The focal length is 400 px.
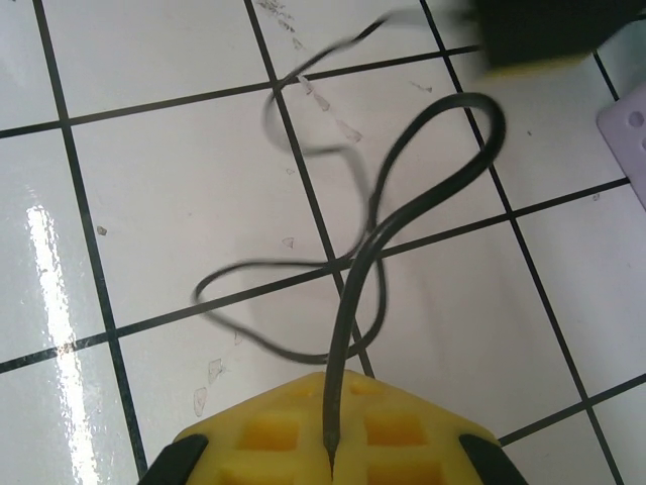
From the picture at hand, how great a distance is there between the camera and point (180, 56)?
198 millimetres

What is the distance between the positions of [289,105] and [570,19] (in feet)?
0.412

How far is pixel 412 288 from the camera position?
0.192 meters

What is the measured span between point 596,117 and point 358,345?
0.196 meters

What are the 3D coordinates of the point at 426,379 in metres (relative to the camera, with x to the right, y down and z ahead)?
(0.048, 0.061, 0.183)

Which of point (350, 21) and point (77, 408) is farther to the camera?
point (350, 21)

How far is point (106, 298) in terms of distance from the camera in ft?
0.551

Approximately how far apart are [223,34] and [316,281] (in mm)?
136

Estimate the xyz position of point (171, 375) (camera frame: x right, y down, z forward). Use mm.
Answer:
(-63, 54, 166)

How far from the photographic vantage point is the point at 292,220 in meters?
0.189

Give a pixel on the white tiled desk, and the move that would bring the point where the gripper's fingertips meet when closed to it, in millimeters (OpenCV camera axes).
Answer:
(172, 192), offset (-71, -59, 89)

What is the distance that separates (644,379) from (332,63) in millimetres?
230

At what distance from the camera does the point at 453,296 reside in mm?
194

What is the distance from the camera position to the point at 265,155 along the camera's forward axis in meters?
0.194

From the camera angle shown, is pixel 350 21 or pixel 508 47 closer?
pixel 508 47

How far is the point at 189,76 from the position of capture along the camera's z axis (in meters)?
0.197

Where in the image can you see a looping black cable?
[343, 313]

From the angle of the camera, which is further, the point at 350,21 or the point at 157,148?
the point at 350,21

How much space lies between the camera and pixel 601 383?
19.7cm
